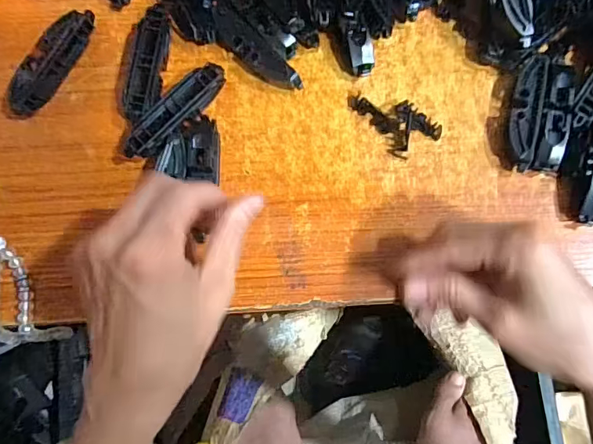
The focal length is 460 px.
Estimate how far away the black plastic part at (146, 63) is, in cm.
30.7
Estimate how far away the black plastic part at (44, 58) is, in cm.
30.9
